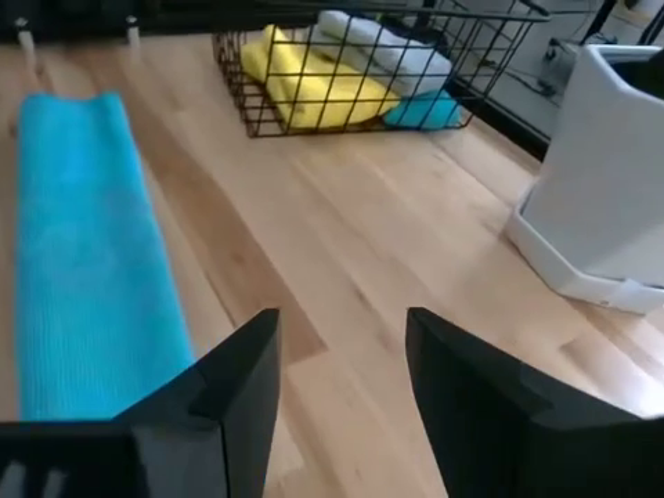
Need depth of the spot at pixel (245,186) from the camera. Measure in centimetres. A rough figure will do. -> 35 centimetres
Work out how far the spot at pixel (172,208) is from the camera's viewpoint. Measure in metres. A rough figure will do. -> 0.32 metres
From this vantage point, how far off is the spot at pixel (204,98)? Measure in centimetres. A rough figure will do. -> 44 centimetres
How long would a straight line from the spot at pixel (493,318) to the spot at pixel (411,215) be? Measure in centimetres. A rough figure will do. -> 11 centimetres
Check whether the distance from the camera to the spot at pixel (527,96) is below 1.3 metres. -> Nope
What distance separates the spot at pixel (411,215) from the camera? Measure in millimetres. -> 368 millimetres
